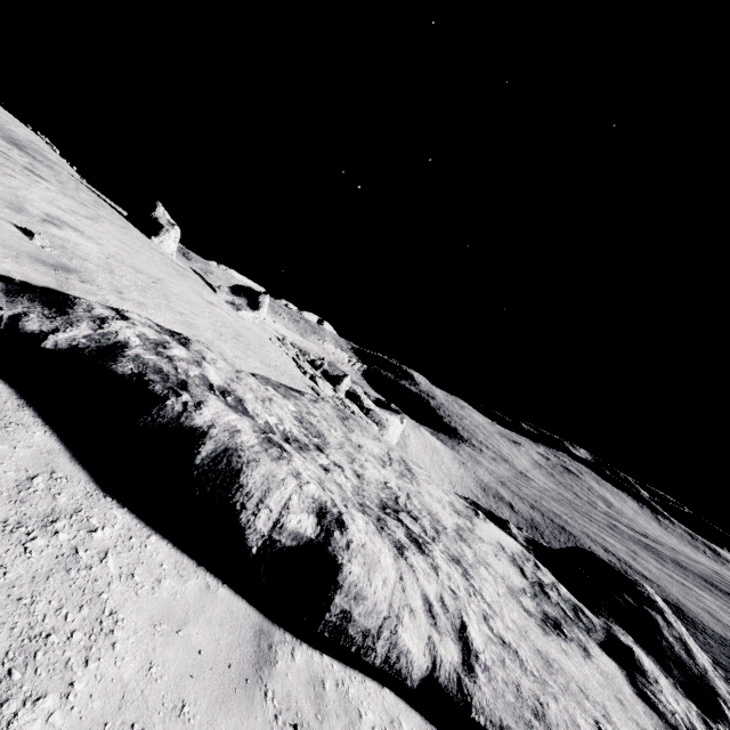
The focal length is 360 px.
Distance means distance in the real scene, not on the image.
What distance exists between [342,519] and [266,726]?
7.45 ft

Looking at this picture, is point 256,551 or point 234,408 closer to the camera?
point 256,551

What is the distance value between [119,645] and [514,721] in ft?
17.5

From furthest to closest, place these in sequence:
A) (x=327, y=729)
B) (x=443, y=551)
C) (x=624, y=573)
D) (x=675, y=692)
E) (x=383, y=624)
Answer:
(x=624, y=573) → (x=675, y=692) → (x=443, y=551) → (x=383, y=624) → (x=327, y=729)

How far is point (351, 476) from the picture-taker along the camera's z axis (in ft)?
28.6

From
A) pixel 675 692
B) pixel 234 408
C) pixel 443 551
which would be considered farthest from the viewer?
pixel 675 692

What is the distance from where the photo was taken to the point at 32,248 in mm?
7504

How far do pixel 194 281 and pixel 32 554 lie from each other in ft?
64.8

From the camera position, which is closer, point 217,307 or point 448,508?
point 448,508

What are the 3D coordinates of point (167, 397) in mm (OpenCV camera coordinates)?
(-2561, 421, 4723)

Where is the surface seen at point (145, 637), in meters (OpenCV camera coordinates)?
(-1.80, 2.23, 2.99)

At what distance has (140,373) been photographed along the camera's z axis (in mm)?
5012

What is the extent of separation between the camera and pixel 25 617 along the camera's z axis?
2.55 meters

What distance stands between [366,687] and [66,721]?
3.16 meters

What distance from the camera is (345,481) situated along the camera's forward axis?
755cm

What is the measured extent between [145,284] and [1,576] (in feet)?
34.8

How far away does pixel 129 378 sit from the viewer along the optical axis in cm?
476

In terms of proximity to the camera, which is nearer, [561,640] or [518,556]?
[561,640]

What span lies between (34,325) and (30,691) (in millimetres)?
4052

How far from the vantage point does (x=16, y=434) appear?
368 centimetres

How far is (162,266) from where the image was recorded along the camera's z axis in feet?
53.1

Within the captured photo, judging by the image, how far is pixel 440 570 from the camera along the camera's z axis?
274 inches

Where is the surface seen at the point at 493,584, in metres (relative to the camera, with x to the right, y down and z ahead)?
(3.10, 5.30, 8.80)
